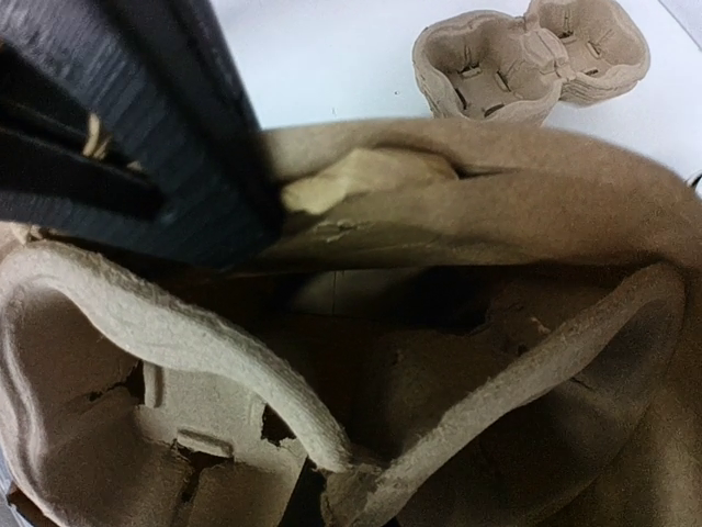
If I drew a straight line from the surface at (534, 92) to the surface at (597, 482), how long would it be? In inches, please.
10.6 inches.
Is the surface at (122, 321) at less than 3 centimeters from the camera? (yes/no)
No.
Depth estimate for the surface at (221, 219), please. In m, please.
0.047 meters.
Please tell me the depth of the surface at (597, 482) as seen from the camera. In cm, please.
9.4 centimeters.
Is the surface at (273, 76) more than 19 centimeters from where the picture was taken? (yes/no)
Yes.
